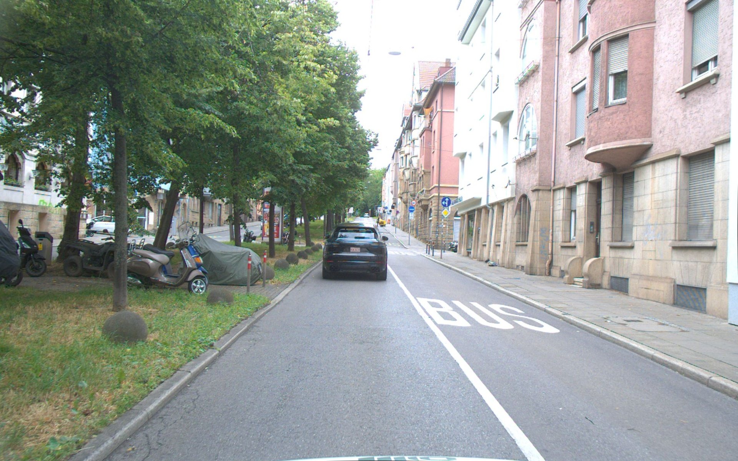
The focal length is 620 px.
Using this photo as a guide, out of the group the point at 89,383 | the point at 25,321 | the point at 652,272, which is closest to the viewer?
the point at 89,383

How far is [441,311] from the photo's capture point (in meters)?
12.1

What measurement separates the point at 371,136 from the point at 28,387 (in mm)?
28971

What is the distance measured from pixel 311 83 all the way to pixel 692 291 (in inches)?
482

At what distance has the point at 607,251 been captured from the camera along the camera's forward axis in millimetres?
18293

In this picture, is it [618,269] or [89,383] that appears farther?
[618,269]

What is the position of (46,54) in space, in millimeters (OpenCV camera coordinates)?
(-4927, -2463, 9309)

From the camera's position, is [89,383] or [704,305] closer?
[89,383]

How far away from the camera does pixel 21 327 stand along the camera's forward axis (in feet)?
23.8

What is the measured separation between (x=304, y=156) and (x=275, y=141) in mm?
7304

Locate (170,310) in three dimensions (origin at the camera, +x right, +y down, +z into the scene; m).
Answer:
(-2.90, 1.14, 8.80)

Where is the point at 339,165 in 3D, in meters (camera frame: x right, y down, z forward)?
(-1.55, -2.51, 26.75)

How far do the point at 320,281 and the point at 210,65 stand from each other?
959 cm

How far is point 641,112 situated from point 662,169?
5.52 feet

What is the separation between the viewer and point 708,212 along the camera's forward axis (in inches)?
534

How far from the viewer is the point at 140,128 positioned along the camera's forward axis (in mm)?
8629

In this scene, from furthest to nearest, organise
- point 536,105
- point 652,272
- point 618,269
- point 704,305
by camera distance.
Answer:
1. point 536,105
2. point 618,269
3. point 652,272
4. point 704,305

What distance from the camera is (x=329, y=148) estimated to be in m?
23.8

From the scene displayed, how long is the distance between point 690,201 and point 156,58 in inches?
465

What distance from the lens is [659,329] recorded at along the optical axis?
10535 millimetres

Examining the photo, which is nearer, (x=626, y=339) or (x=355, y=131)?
(x=626, y=339)

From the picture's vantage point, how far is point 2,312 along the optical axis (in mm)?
8143

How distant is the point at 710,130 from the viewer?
13.2m
